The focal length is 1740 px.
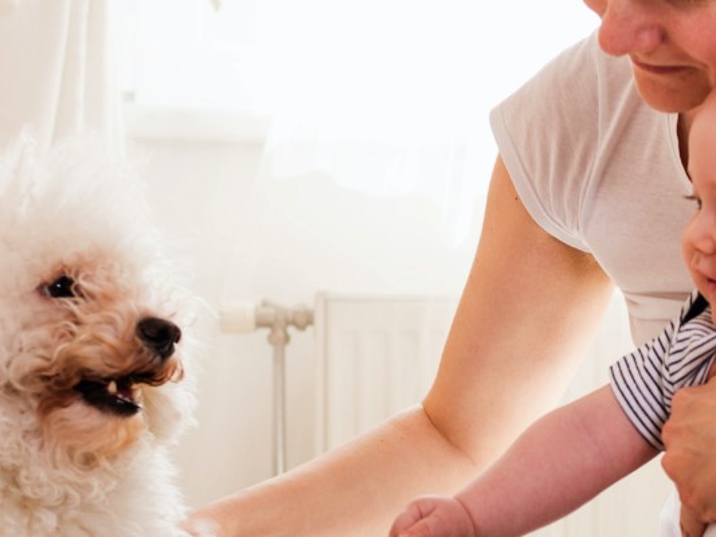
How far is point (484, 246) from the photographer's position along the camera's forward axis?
57.4 inches

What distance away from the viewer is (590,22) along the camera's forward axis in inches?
107

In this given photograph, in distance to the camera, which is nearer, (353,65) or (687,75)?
(687,75)

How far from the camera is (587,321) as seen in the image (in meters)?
1.47

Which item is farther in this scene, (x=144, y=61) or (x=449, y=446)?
(x=144, y=61)

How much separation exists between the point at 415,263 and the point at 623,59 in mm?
1469

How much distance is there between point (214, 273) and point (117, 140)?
0.81 feet

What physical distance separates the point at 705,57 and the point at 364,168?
5.55 ft

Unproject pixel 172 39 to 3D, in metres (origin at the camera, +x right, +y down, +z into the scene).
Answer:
(-0.27, -0.35, 2.77)

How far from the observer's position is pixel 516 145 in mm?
1391

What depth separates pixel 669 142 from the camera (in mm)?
1219

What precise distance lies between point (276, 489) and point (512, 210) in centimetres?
33

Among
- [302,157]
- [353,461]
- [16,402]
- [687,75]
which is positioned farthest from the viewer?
[302,157]

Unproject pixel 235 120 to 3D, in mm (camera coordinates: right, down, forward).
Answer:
(-180, -227, 2757)

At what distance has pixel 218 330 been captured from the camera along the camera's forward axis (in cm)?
272

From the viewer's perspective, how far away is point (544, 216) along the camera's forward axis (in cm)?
138

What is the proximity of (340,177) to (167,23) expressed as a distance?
351mm

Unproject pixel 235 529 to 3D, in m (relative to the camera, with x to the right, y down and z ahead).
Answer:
(-0.08, 0.17, 1.19)

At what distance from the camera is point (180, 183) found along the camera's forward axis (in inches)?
109

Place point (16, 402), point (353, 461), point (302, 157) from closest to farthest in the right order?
point (16, 402) → point (353, 461) → point (302, 157)

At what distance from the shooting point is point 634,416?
103cm

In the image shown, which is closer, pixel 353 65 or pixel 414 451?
pixel 414 451

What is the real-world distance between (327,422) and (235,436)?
0.59 feet
